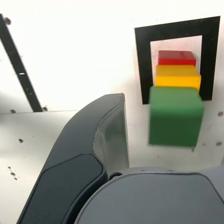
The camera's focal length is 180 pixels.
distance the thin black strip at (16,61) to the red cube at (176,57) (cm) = 23
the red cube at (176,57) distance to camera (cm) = 20
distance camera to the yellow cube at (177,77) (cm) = 17
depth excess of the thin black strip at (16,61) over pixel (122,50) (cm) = 4
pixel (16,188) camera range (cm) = 46
